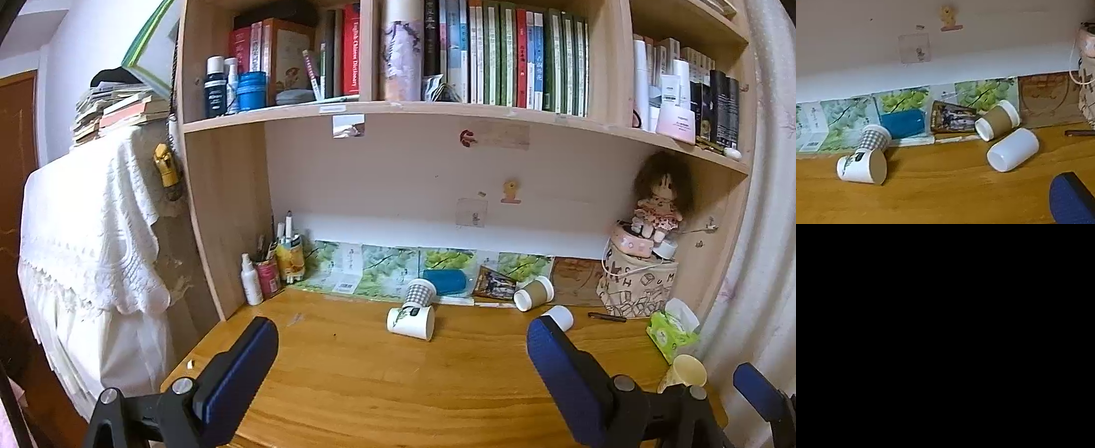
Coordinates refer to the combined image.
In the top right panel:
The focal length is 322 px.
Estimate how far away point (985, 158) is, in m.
0.646
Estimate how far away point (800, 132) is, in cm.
89.0
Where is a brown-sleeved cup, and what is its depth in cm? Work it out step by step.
Position in the image: (997, 120)
Edges: (977, 134), (1016, 110)
Size in the image = √((1016 − 977)² + (134 − 110)²) = 46 px
Real size ≈ 10.2 cm
Distance = focal length × real size / size in the image = 322 × 10.2 / 46 = 71.4 cm
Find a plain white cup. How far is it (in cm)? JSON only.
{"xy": [1013, 150], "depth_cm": 58.0}
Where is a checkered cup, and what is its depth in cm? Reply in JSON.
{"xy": [874, 137], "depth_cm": 69.7}
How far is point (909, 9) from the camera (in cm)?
72.5
